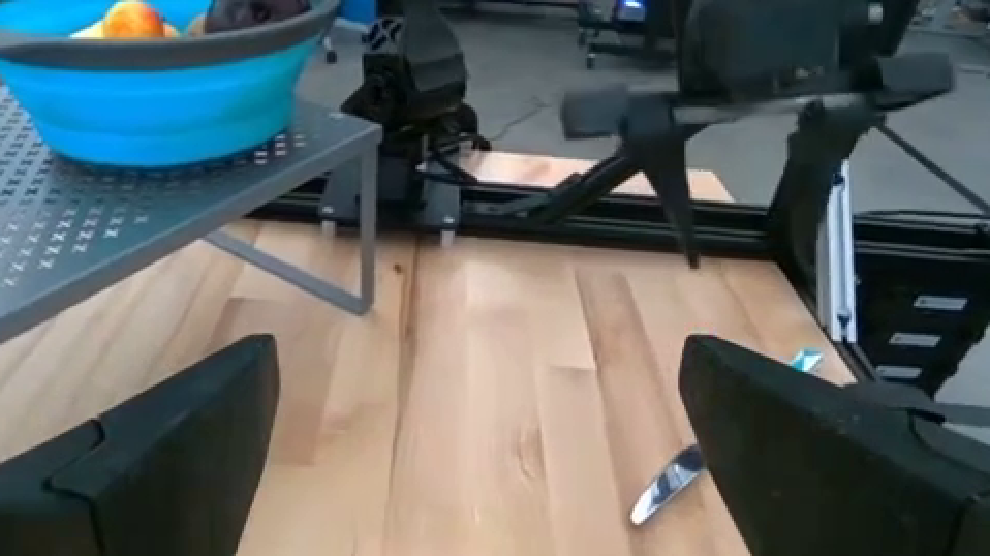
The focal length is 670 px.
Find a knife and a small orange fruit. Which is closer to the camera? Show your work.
Knife: at (683, 468), depth ≈ 40.3 cm
Small orange fruit: at (133, 21), depth ≈ 34.4 cm
Compare the depths: 34.4 < 40.3
Answer: small orange fruit
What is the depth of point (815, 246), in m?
0.571
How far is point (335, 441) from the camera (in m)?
0.404
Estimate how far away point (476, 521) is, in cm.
36.5
